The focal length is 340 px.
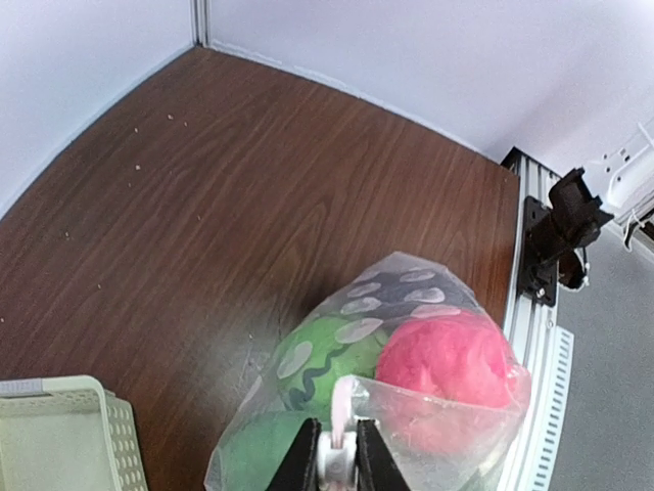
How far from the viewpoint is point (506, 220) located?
497mm

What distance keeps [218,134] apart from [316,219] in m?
0.208

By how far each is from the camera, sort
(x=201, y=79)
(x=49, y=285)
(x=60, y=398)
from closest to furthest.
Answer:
(x=60, y=398), (x=49, y=285), (x=201, y=79)

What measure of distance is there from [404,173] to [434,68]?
8.68 inches

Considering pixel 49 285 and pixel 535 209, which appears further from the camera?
pixel 535 209

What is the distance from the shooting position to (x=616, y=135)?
1.489ft

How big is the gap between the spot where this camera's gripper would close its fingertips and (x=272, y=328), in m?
0.270

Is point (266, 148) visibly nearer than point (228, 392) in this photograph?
No

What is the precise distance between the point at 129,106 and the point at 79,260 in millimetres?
295

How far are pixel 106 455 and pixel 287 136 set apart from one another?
477 mm

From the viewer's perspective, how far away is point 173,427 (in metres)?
0.283

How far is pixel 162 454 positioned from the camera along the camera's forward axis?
26.8cm

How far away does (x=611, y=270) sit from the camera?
496 millimetres

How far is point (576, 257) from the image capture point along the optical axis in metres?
0.480

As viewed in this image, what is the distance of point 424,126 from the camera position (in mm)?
571

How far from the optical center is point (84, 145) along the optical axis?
0.423 meters

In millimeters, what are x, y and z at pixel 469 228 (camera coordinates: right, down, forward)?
(194, -39, 473)

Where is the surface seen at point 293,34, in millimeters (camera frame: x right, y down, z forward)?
(-82, -430, 571)

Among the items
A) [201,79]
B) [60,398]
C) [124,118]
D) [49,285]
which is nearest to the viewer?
[60,398]

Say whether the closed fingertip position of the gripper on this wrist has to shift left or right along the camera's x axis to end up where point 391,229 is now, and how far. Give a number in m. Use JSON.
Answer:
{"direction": "right", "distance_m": 0.072}

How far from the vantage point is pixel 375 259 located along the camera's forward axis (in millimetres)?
418

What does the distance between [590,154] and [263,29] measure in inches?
27.05

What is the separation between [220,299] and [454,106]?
52.0 centimetres

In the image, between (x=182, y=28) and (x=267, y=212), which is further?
(x=182, y=28)

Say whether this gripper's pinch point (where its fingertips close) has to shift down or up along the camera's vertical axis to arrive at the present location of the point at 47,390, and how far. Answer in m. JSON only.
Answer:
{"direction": "down", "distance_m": 0.059}

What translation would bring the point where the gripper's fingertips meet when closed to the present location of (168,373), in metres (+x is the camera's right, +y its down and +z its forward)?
(-0.171, 0.067, 0.215)

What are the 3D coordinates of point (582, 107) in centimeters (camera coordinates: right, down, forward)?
(43.1, -25.7, 45.5)
